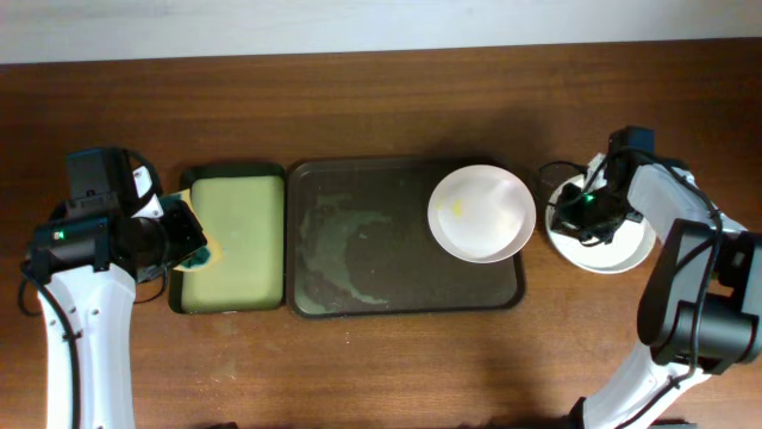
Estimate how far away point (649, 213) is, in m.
0.64
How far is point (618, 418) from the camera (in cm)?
62.3
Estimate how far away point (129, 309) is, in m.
0.48
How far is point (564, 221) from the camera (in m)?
0.85
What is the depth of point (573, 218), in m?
0.85
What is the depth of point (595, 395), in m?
0.68
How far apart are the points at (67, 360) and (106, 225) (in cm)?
11.6
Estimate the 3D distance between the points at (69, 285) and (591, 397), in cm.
59.9
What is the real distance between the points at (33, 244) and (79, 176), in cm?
9.0
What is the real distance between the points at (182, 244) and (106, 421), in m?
0.28
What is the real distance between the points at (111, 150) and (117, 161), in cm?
1.2
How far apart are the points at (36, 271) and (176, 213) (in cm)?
20.6
